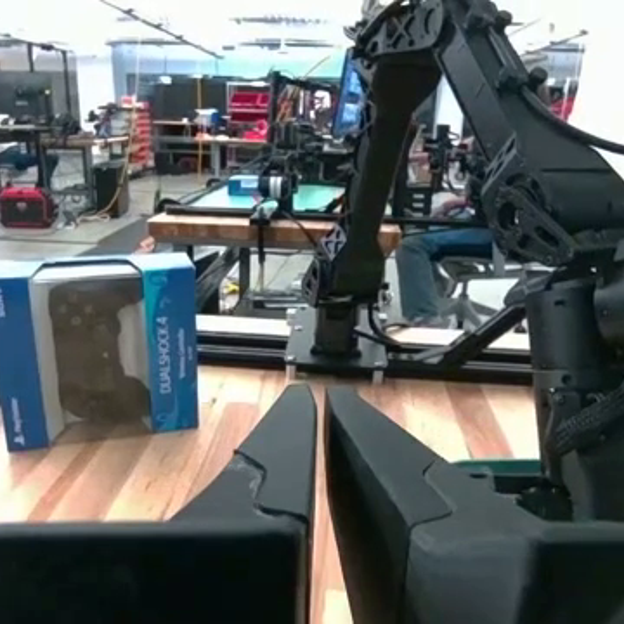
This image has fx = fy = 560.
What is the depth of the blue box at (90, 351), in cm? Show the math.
Physical size ≈ 16.3 cm
Edges: (86, 258), (94, 426)
Apparent size = √((94 - 86)² + (426 - 258)²) = 168 px
Distance = focal length × physical size / apparent size = 560 × 16.3 / 168 = 54.3 cm
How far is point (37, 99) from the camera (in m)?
4.54
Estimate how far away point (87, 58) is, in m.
4.65
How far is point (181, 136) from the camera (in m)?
4.75
